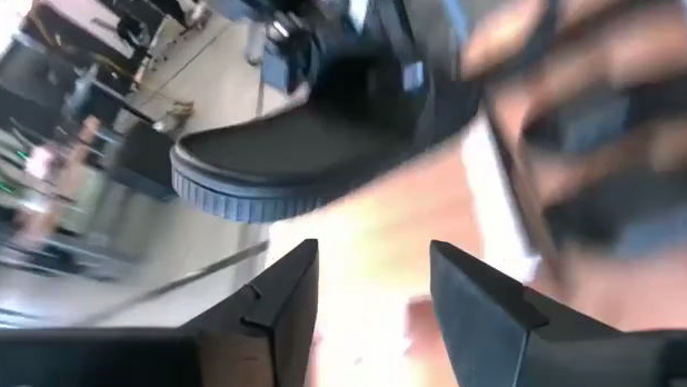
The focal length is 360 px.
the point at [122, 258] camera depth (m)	3.49
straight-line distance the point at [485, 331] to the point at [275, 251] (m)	0.58
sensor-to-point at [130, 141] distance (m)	3.48
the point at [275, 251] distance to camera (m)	0.62
